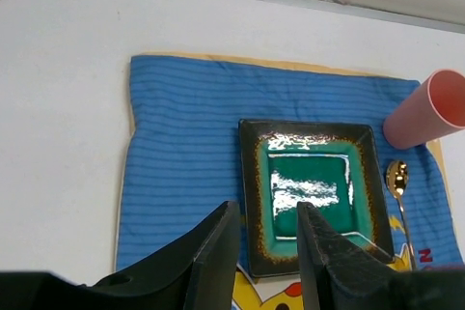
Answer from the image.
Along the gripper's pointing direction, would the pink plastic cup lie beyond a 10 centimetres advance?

Yes

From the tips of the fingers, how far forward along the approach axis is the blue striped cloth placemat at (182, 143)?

Approximately 25.1 centimetres

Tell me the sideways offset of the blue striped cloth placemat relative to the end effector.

Left: 12.0 centimetres

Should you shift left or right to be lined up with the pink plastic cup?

Right

